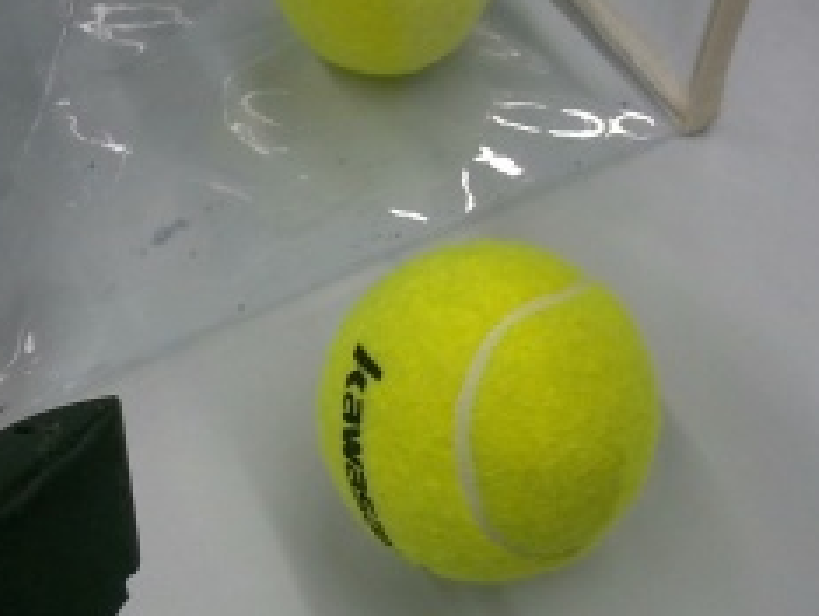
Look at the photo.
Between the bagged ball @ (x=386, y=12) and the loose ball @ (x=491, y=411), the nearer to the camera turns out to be the loose ball.
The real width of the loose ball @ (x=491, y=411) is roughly 6.0 centimetres.
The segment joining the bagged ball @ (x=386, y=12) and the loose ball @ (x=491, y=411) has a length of 13.4 centimetres.
